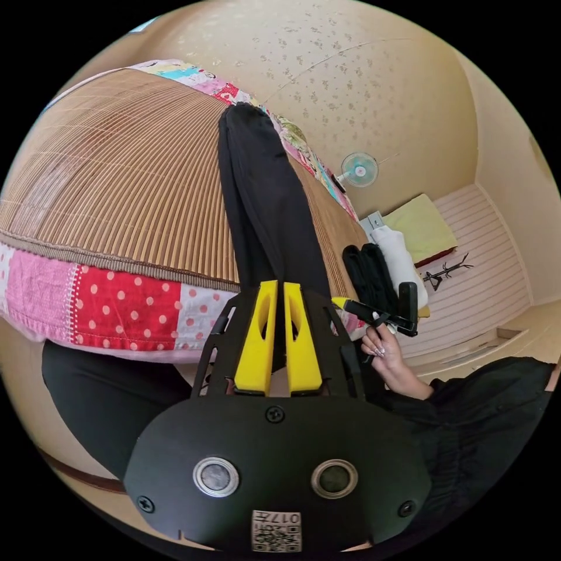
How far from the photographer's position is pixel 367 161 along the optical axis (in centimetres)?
121.6

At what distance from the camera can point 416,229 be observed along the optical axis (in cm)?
189.6

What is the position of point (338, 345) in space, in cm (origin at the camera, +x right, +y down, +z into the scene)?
(2.7, 2.9, 7.7)

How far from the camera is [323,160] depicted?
1.476 metres

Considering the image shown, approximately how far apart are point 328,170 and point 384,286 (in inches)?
63.01

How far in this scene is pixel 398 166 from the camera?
146.8 centimetres

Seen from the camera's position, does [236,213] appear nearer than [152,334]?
No

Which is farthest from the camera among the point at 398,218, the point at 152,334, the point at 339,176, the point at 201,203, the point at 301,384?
the point at 398,218

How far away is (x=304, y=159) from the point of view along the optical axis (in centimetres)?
95.9

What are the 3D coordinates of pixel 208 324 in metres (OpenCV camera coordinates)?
(-0.094, 0.047, 0.192)

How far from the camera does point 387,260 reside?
0.590 metres

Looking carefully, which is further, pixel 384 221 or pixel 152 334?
pixel 384 221

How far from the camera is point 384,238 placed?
59.8 centimetres

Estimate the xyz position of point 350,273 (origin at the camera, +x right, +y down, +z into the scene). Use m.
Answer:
(0.277, -0.052, 0.651)

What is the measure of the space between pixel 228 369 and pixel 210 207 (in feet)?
0.837

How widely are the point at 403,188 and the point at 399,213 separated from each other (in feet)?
1.326

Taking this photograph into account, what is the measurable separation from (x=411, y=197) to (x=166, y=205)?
307.6 centimetres

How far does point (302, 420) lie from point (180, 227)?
0.236 m

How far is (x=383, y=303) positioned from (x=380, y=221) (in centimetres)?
211.9

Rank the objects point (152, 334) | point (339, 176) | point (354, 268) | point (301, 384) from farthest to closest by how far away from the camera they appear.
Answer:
point (339, 176)
point (354, 268)
point (152, 334)
point (301, 384)

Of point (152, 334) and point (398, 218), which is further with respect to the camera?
point (398, 218)

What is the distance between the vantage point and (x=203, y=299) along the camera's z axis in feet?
0.615

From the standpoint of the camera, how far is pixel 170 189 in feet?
0.607
